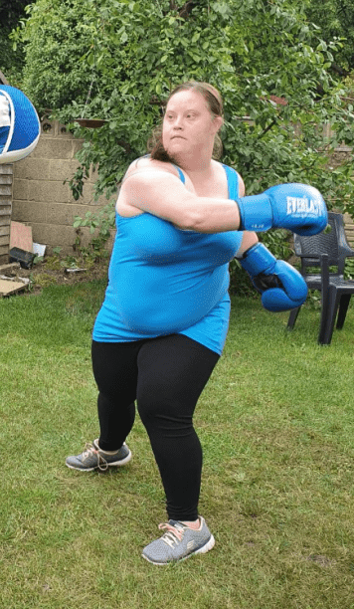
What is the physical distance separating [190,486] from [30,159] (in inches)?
275

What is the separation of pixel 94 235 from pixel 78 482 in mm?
5773

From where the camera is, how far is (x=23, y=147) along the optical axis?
1.92 metres

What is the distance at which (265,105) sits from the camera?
621 cm

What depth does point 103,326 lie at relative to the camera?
9.18ft

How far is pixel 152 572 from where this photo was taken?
101 inches

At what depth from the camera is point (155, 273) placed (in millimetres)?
2504

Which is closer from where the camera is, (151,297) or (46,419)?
(151,297)

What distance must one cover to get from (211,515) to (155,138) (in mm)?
4236

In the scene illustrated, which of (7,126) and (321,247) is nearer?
(7,126)

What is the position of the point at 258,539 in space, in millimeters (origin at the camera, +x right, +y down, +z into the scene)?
(312, 914, 2867)

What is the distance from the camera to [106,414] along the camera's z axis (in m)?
3.11

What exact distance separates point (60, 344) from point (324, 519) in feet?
9.05

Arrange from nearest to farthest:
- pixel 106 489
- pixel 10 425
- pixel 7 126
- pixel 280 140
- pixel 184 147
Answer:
pixel 7 126
pixel 184 147
pixel 106 489
pixel 10 425
pixel 280 140

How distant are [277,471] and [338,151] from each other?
548 cm

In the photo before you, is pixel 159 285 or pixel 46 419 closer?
pixel 159 285

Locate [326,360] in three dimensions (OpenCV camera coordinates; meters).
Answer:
(1.09, 0.41, 5.39)

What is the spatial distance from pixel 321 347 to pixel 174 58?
2.55 meters

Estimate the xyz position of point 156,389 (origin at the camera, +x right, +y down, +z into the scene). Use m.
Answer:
(-0.07, 0.29, 2.51)

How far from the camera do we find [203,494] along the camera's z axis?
322 cm

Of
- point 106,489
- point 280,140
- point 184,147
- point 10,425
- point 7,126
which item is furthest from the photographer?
point 280,140

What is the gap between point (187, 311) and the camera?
254 centimetres

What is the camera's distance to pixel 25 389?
14.2 feet
